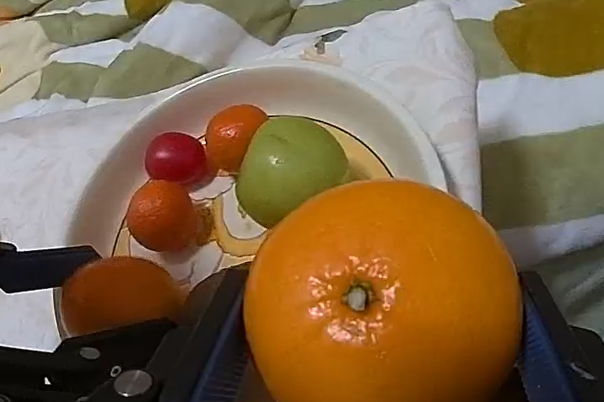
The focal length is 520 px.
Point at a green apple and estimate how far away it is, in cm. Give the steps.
Location: (295, 159)
Edge pixels: (236, 193), (330, 134)
Size in the image = √((330 − 236)² + (193 − 134)²) = 111 px
Physical size ≈ 5.0 cm
Distance = focal length × physical size ÷ size in the image = 520 × 5.0 ÷ 111 = 23.4 cm
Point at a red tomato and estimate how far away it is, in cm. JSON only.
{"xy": [174, 156], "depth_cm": 26.0}
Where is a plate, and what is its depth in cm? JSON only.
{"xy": [380, 136], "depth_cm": 25.5}
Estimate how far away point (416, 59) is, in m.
0.294
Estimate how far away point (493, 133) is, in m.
0.418
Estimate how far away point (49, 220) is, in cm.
28.6
